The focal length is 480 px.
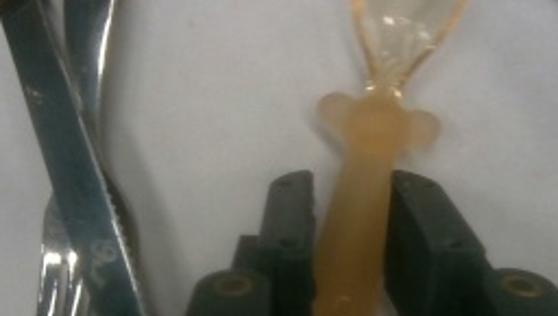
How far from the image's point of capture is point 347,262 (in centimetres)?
8.4

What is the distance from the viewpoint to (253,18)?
121 millimetres

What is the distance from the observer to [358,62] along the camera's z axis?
0.116 metres

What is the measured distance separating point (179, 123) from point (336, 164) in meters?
0.040

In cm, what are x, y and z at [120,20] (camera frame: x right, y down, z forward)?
(-4.0, -3.5, 12.6)

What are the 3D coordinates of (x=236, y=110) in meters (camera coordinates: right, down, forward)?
(-0.010, -0.012, 0.118)

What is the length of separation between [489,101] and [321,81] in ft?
0.133

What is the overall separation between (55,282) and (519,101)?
12.0 centimetres

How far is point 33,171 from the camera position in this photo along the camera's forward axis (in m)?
0.123

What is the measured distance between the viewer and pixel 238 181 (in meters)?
0.116

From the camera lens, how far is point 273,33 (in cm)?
12.0

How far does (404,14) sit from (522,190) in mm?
51

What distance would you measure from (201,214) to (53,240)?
37 millimetres

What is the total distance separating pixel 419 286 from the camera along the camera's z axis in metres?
0.070

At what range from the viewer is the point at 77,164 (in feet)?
0.367

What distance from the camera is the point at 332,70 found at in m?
0.117

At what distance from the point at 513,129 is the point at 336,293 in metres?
0.060

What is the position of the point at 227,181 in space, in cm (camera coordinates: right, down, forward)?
(-1.2, 0.6, 11.6)

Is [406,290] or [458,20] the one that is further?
[458,20]

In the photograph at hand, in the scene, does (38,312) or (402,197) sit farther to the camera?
(38,312)
